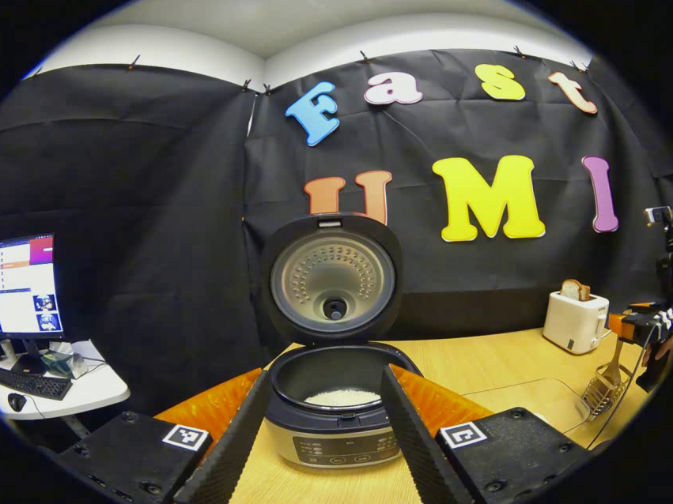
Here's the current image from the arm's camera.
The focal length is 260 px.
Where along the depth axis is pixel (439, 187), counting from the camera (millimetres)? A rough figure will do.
Roughly 690 millimetres.
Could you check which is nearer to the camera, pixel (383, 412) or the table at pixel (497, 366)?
Pixel (383, 412).
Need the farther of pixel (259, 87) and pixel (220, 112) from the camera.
Pixel (259, 87).
